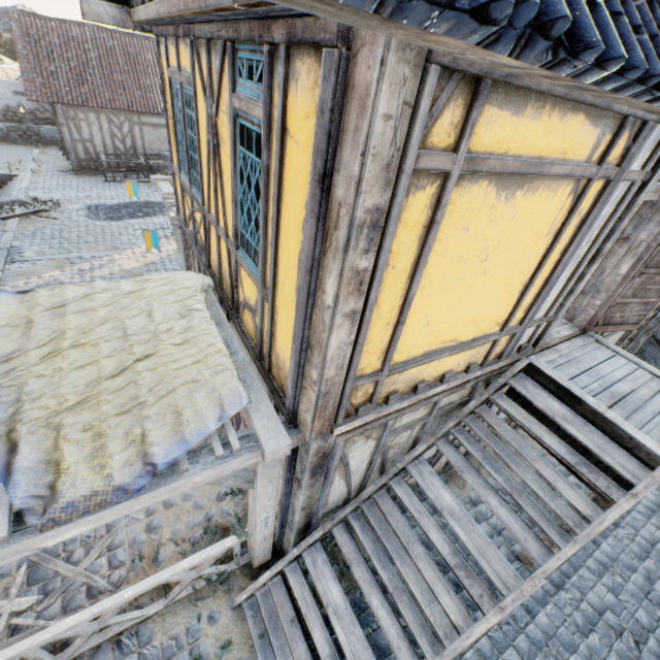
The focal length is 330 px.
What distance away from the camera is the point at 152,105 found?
55.7 feet

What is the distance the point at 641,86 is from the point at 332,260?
5.32 feet

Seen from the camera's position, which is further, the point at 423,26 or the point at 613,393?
the point at 613,393

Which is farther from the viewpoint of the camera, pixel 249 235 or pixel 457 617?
pixel 457 617

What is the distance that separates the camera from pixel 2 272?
9.23 meters

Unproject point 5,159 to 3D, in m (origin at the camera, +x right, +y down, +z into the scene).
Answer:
(-16.51, -8.69, 16.80)

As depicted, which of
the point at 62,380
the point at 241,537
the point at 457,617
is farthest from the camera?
the point at 241,537

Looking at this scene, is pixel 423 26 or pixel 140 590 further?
pixel 140 590

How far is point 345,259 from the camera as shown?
6.58 ft

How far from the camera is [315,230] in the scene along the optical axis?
80.9 inches

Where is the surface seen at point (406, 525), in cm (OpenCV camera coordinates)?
(96, 244, 412)

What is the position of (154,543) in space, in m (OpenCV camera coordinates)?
(-2.54, 3.10, 4.77)

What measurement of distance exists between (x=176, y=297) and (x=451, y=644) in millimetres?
4988

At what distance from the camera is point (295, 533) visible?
4.25 meters

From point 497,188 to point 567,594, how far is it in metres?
6.26

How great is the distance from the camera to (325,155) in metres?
1.80

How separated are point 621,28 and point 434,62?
0.71m

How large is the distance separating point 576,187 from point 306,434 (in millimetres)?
3224

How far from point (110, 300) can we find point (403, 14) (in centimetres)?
435

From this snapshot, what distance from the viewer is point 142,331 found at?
3.73m

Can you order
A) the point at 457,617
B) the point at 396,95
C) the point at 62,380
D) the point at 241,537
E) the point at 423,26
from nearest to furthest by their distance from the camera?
the point at 423,26 → the point at 396,95 → the point at 62,380 → the point at 457,617 → the point at 241,537

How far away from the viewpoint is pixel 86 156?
1673 centimetres

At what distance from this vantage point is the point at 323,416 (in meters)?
2.97
